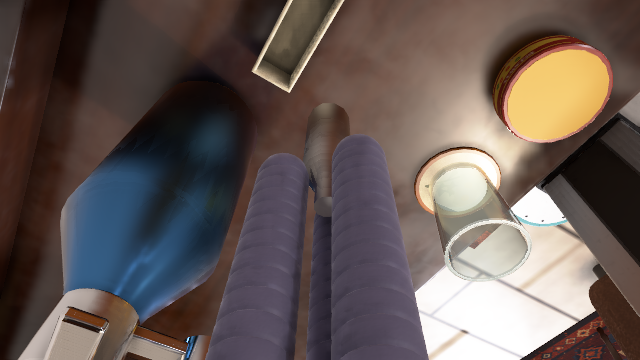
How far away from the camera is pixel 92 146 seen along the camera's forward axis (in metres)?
0.42

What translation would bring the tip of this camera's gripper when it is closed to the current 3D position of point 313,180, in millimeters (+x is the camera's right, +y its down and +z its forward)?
(-5, 2, -7)

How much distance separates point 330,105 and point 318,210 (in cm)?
5.9

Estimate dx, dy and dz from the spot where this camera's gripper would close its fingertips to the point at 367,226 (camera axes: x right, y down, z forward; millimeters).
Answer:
(8, 12, -52)

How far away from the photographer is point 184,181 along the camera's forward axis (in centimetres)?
25.0

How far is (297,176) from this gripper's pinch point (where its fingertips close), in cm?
2.1

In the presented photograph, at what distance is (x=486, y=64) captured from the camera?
1.184 ft

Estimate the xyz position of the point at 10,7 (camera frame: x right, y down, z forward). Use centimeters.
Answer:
(-21.6, -12.0, 28.3)

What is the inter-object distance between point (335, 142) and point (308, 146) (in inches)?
0.41

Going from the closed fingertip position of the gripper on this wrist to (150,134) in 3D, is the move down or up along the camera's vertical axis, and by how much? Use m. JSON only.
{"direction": "up", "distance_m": 0.029}

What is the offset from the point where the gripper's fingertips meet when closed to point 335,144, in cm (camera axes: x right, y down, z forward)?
(0.3, -1.0, 0.0)

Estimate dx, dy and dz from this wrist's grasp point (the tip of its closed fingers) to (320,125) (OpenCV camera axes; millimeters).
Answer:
(-2, -18, 12)

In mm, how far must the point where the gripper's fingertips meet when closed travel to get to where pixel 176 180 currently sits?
139

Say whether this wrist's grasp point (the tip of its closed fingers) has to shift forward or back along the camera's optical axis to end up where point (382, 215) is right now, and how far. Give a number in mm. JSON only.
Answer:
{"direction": "back", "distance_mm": 48}

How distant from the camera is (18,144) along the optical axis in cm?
37.9

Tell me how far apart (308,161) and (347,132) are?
27 mm

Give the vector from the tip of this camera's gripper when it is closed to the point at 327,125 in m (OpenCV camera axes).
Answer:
(0.000, -0.018, 0.012)

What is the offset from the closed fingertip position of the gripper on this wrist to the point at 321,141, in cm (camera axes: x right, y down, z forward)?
(-0.2, -1.1, 0.1)

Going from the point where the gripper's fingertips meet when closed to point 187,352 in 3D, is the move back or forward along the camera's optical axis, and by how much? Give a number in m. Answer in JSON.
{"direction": "forward", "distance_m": 0.075}

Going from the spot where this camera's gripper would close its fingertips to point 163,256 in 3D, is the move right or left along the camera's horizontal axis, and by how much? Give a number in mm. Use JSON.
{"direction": "left", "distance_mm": 90}
